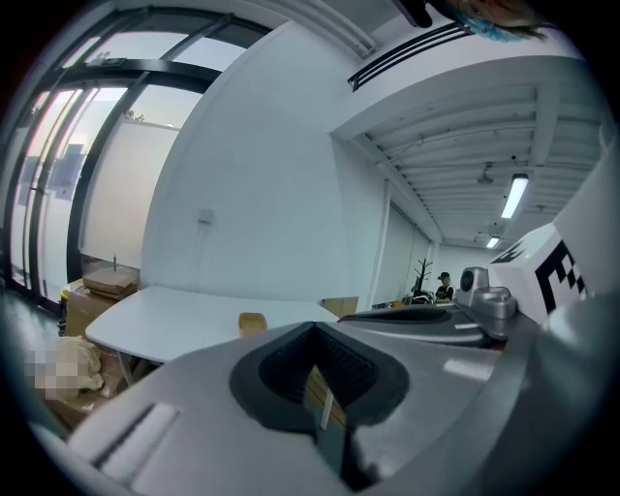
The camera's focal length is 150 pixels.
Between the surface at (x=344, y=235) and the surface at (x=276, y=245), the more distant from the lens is the surface at (x=344, y=235).
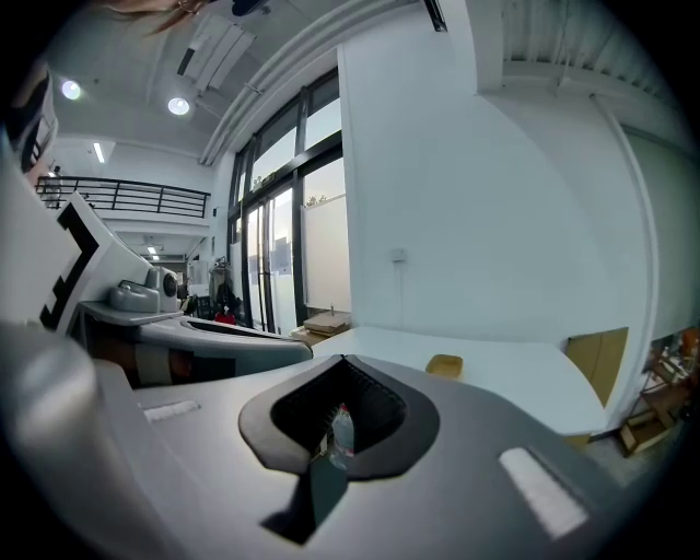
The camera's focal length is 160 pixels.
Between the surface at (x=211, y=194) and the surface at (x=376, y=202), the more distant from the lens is the surface at (x=211, y=194).
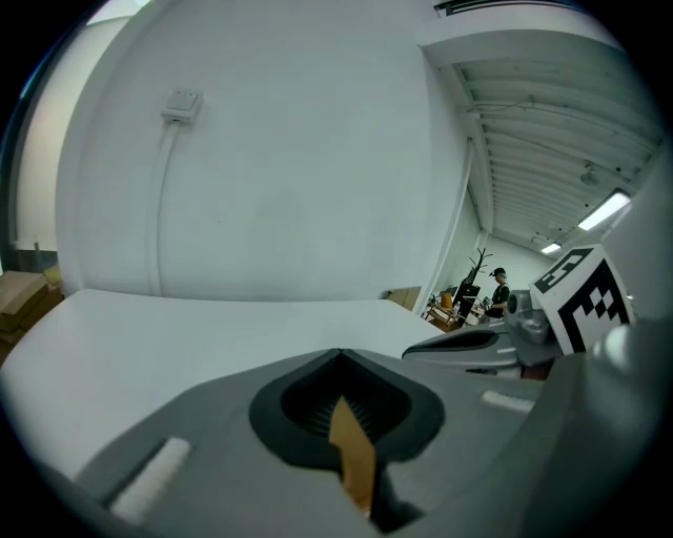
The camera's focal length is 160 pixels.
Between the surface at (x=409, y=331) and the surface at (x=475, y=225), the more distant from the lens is the surface at (x=475, y=225).
